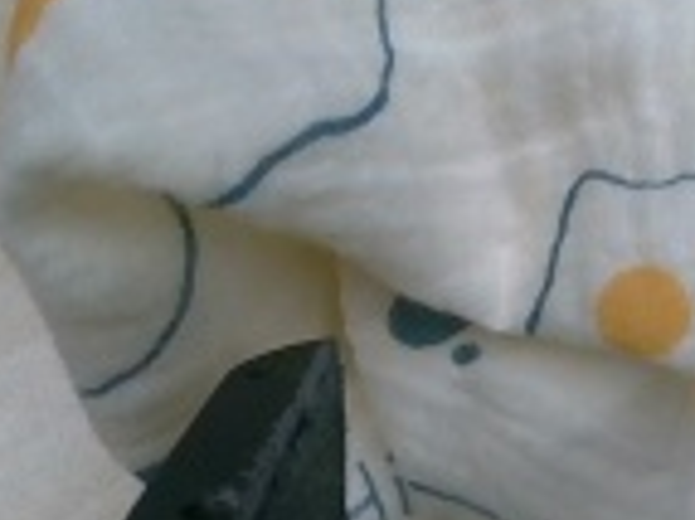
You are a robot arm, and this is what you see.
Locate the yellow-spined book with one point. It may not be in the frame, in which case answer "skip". skip
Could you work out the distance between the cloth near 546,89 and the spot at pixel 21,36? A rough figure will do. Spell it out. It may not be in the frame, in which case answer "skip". five centimetres
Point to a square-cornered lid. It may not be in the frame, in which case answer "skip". skip
